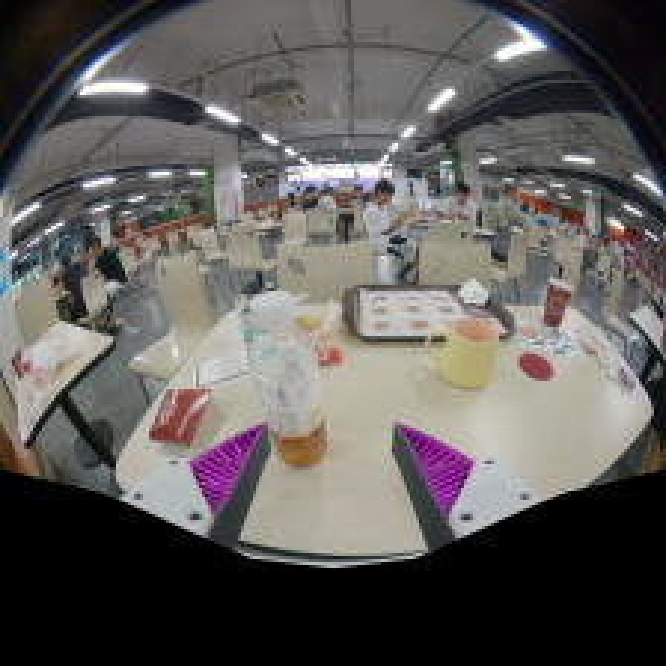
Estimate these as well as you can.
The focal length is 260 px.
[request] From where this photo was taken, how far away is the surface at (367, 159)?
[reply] Approximately 673.1 centimeters
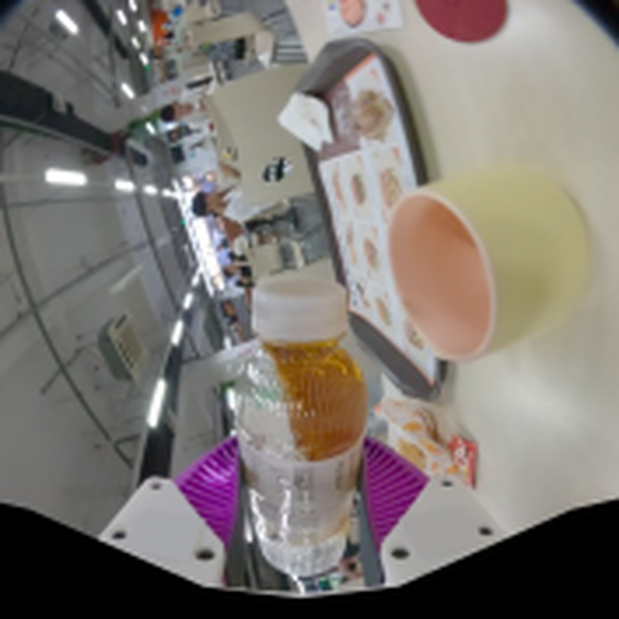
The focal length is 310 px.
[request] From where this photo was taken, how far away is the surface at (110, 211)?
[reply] Approximately 548.4 centimeters
